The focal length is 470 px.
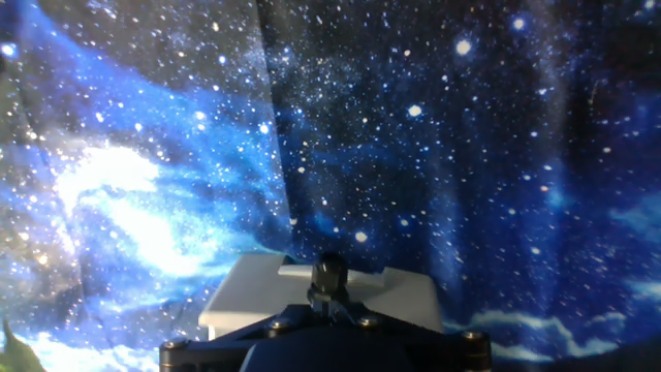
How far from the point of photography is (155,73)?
0.353m

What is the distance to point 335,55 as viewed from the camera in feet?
1.092

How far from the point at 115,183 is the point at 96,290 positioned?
112 millimetres

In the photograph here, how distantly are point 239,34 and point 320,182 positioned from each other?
12.5cm

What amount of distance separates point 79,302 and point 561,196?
429 mm

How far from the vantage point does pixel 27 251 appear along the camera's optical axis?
426mm

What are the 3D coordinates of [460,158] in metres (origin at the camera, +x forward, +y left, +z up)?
(0.348, -0.094, 0.017)

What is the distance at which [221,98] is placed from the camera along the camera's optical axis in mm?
354

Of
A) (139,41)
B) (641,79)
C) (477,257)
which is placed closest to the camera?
(641,79)

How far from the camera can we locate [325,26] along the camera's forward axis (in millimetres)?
326

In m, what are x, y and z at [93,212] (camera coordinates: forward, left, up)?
(0.404, 0.207, -0.027)

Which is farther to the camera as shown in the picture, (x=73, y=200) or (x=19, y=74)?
(x=73, y=200)

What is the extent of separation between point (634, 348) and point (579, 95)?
225mm

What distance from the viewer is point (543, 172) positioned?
1.129 ft

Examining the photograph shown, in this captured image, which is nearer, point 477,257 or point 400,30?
point 400,30

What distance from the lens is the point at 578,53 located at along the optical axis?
0.310 meters

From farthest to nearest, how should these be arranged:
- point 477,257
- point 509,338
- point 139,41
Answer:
1. point 509,338
2. point 477,257
3. point 139,41

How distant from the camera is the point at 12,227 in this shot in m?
0.418

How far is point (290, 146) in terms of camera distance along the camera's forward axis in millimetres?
361

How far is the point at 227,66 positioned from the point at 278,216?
124 millimetres

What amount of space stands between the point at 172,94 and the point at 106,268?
0.177 m

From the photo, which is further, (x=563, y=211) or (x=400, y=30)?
(x=563, y=211)

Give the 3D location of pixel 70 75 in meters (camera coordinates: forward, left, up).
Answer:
(0.362, 0.203, 0.081)
